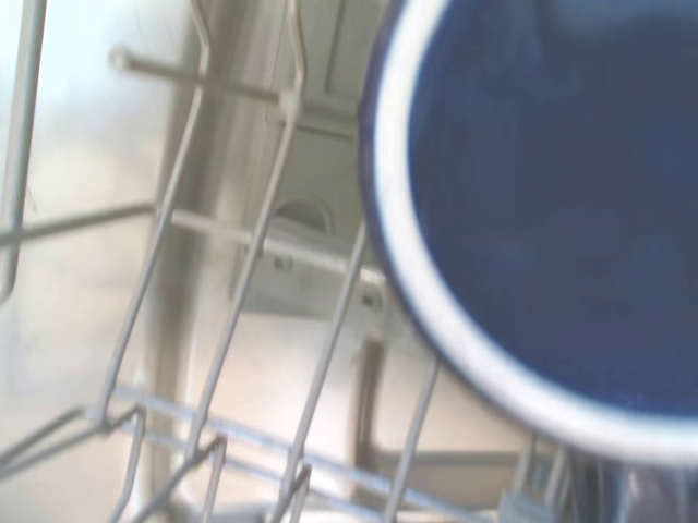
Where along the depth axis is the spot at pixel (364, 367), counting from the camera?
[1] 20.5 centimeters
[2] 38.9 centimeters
[2] 38.9 centimeters
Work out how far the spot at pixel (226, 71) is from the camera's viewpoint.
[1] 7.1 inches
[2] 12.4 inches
[2] 12.4 inches
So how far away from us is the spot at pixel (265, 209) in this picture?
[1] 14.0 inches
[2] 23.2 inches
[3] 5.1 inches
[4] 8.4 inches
[4] 8.4 inches
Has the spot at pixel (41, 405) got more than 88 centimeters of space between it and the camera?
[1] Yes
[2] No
[2] No
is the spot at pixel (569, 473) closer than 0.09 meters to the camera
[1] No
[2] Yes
[1] No
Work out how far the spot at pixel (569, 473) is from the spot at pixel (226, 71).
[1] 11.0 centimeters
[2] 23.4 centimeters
[2] 23.4 centimeters
